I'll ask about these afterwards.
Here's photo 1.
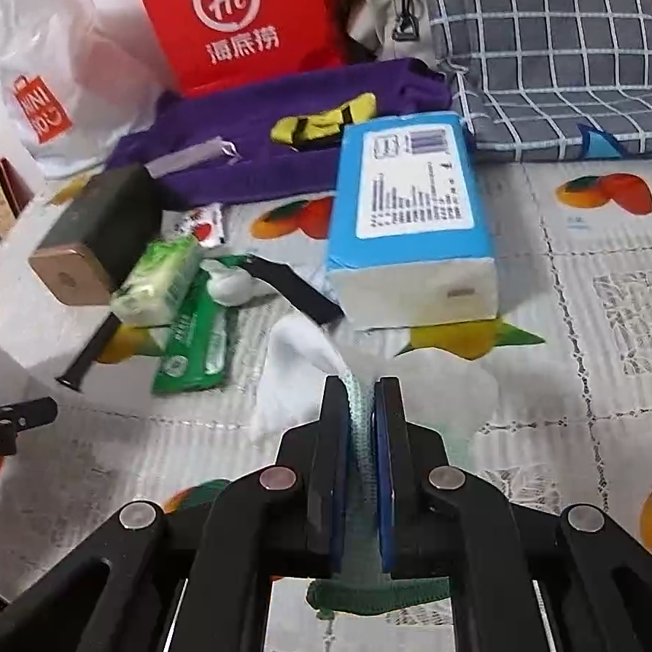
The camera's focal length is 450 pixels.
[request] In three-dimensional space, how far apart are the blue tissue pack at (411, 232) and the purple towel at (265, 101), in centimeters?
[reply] roughly 37.2cm
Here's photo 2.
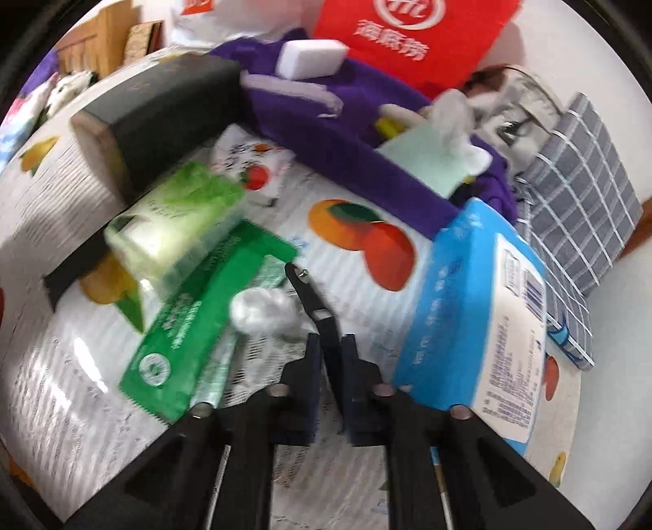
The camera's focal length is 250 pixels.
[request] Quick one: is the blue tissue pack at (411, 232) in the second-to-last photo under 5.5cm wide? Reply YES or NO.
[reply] NO
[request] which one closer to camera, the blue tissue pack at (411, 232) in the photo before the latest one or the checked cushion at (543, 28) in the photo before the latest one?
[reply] The blue tissue pack is closer.
